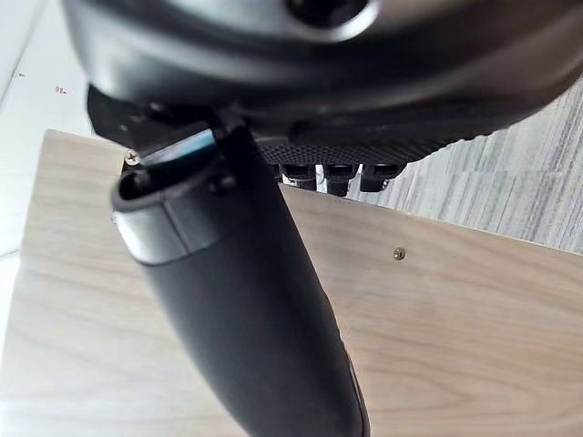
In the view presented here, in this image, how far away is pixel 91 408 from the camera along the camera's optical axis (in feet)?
0.466

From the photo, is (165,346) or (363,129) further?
(165,346)

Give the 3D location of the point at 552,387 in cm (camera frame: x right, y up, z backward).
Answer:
(18.1, -11.8, -19.0)

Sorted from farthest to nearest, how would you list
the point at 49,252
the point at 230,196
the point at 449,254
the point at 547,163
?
the point at 547,163 → the point at 449,254 → the point at 49,252 → the point at 230,196

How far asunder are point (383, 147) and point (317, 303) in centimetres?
4.2

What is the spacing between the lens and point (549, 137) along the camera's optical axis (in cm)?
70.4

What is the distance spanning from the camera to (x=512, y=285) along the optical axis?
179mm

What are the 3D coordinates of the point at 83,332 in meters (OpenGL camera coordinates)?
(-0.110, -0.058, -0.141)

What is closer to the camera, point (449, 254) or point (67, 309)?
point (67, 309)

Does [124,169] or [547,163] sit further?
[547,163]

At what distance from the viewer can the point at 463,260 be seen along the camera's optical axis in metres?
0.170

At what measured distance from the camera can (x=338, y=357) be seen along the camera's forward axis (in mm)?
67

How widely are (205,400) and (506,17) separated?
190 millimetres

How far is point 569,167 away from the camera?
25.63 inches

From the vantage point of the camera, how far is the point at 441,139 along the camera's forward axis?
6.4cm

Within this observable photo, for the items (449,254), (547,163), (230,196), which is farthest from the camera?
(547,163)

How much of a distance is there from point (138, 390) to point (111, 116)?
15.3cm

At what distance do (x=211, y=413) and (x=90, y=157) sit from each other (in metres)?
0.152

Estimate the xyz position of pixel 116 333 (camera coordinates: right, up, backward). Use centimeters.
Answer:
(-9.5, -5.9, -14.4)

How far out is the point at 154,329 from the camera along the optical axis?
5.78 inches

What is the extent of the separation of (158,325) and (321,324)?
120 millimetres

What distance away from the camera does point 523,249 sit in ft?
0.594

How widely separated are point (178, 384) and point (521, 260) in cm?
22.3
